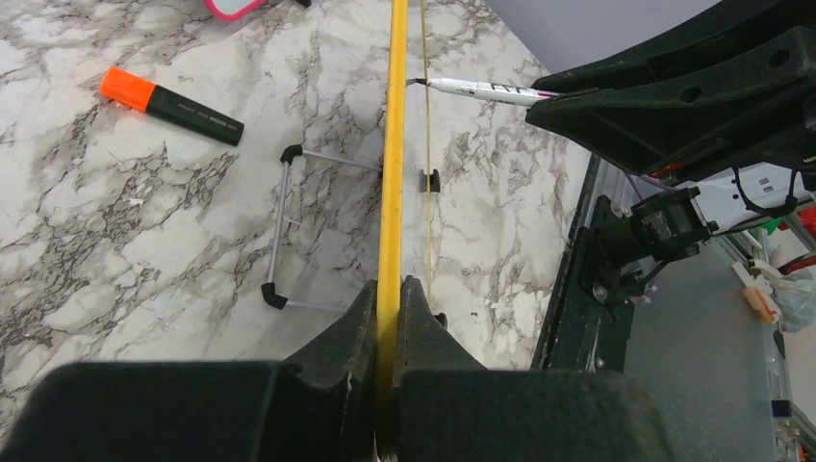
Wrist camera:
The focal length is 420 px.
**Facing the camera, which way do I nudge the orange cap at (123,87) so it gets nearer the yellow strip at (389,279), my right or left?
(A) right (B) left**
(B)

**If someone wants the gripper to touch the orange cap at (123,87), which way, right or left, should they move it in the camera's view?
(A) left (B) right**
(A)

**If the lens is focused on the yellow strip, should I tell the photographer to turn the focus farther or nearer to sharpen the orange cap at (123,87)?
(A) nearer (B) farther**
(B)

